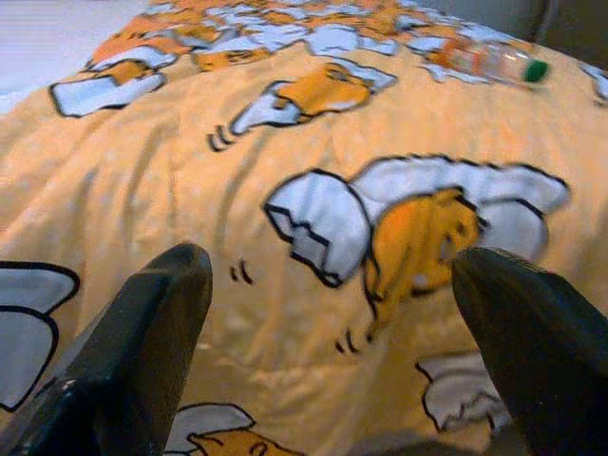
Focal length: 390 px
* **depth separation point (533,354) to point (282,123):** 13 inches
* **greater camera distance (the plastic bottle near (494,62), point (402,330)):** the plastic bottle near (494,62)
* **point (176,368) z distance from camera:** 3 inches
* **distance point (282,123) to the plastic bottle near (494,62):** 15 inches
